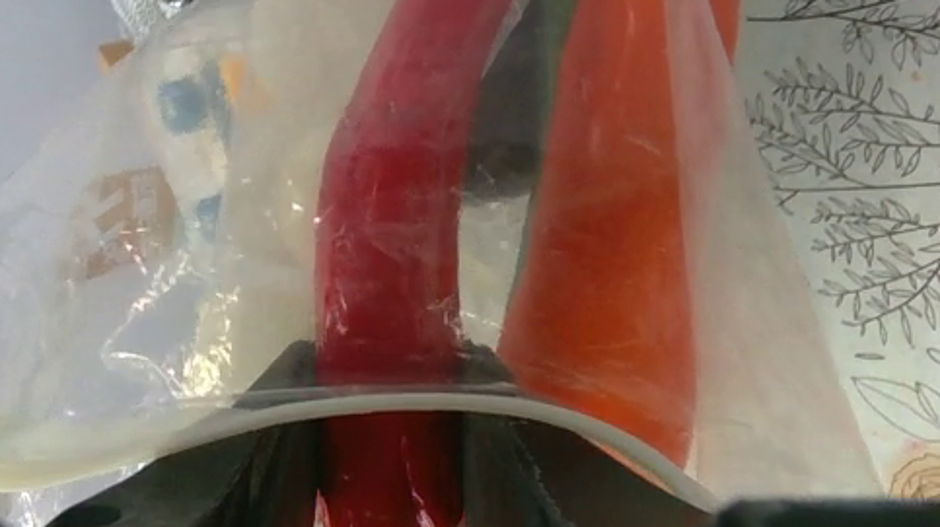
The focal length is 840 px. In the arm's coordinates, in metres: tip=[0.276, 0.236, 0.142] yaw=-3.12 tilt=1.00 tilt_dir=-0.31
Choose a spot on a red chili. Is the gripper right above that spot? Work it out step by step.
Red chili: at (390, 195)
Spot straight below the gripper: (841, 155)
Gap right in the picture ≈ 0.004 m
Gap up in the picture ≈ 0.037 m (measured parallel to the ground, though from here the point appears below the landing spot)
Picture right, in the arm's axes = (cos(yaw), sin(yaw)) = (cos(-3.12), sin(-3.12)) = (-1.000, -0.022)
Picture up, in the arm's axes = (-sin(yaw), cos(yaw)) = (0.022, -1.000)
Move = gap right × picture right + gap up × picture up = 0.004 × (-1.000, -0.022) + 0.037 × (0.022, -1.000) = (-0.003, -0.037) m
Goal = tip + move = (0.276, 0.236) + (-0.003, -0.037) = (0.273, 0.199) m
Distance to move = √((-0.003)² + (-0.037)²) = 0.037 m
Lined up (within 0.02 m)? 0.037 ≥ 0.02, so no
